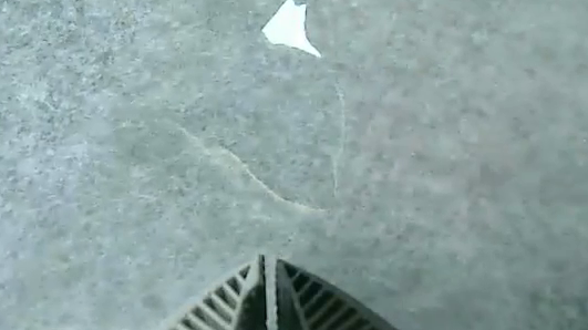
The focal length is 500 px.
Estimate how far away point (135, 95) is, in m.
0.159
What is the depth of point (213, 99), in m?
0.158
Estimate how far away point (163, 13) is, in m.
0.165
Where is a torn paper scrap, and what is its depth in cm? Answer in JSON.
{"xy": [288, 28], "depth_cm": 16.3}
